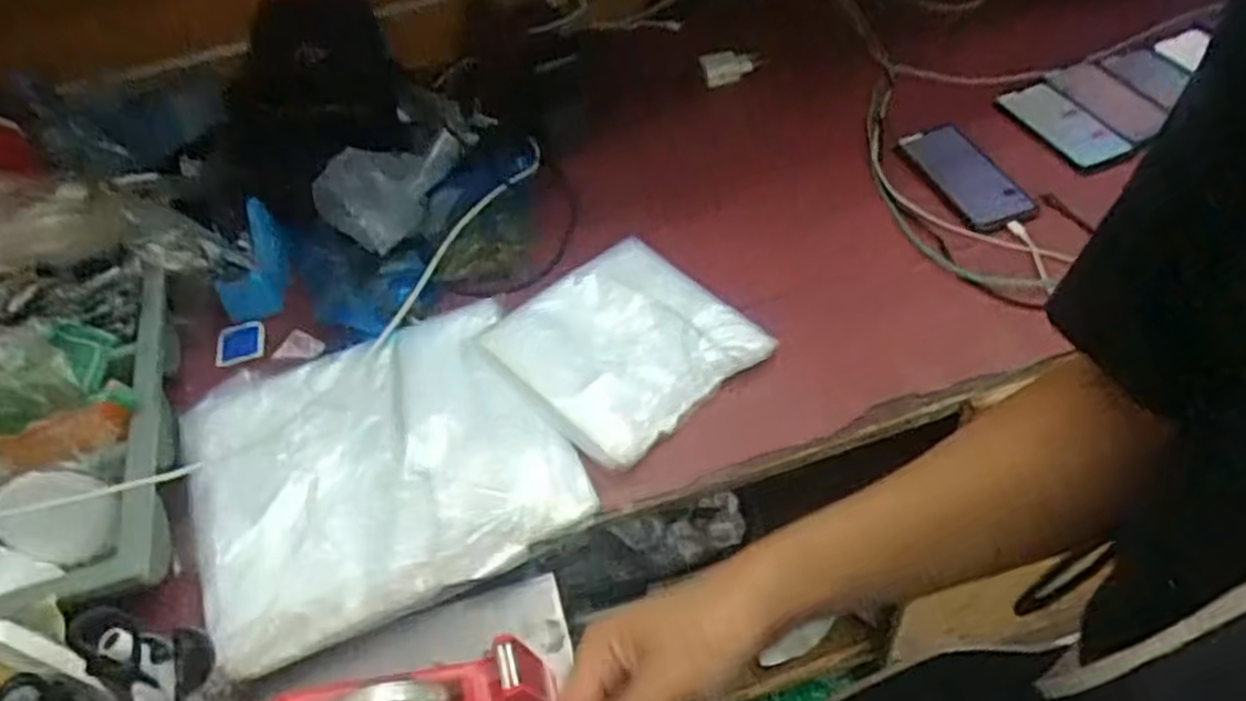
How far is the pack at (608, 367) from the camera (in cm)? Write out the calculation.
Edges: (563, 434), (728, 303)
Real size ≈ 20.6 cm
Apparent size = √((728 - 563)² + (434 - 303)²) = 211 px
Focal length ≈ 840 px
Distance from the camera = focal length · real size / apparent size = 840 · 20.6 / 211 = 82.0 cm
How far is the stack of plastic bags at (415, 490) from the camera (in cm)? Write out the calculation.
Edges: (205, 625), (582, 462)
Real size ≈ 37.7 cm
Apparent size = √((582 - 205)² + (625 - 462)²) = 411 px
Distance from the camera = focal length · real size / apparent size = 840 · 37.7 / 411 = 77.1 cm
